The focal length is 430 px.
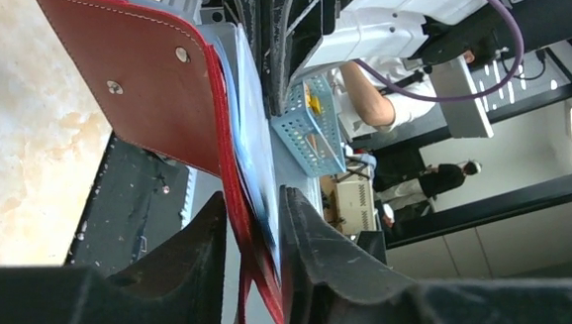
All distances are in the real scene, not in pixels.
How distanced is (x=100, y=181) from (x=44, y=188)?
6.2 cm

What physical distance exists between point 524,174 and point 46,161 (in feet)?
15.192

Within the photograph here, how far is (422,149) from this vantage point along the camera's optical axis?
447.9 centimetres

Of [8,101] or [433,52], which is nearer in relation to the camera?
[8,101]

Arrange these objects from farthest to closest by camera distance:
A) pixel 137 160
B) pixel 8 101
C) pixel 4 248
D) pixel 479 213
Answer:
pixel 479 213 → pixel 137 160 → pixel 8 101 → pixel 4 248

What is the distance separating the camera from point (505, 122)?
4.390 meters

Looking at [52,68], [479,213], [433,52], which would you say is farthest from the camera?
[479,213]

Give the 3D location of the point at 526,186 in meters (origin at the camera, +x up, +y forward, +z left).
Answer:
(-0.229, 4.214, -2.283)

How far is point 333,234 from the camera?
0.108 meters

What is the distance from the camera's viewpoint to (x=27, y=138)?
31.5cm

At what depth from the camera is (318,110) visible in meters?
1.068

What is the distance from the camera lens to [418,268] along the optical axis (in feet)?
14.621

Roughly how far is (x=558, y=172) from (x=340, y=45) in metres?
4.501

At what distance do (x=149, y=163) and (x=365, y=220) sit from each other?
2629mm

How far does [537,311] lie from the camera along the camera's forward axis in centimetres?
3.5

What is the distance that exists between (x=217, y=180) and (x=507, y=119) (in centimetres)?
447.3

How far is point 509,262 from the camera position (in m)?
4.221

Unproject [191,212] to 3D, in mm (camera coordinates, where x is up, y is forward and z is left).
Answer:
(-58, 490, 109)

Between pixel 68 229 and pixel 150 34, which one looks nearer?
pixel 150 34

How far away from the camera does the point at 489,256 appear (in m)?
4.256

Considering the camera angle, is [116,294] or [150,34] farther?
[150,34]

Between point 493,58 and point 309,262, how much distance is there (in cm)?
95.9

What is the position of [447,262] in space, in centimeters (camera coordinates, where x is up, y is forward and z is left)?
(-98.0, 436.6, -158.6)
